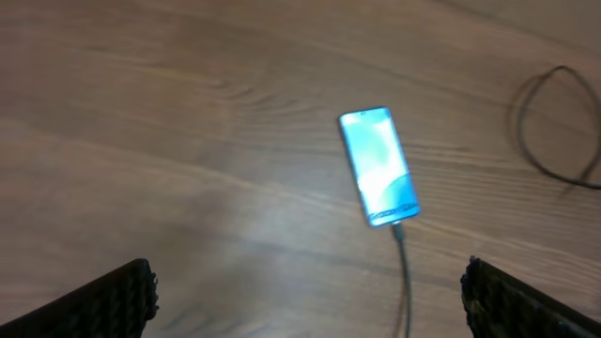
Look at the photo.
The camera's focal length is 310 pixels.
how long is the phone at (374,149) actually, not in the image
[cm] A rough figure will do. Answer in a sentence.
The object referred to as the phone at (374,149) is roughly 16 cm long.
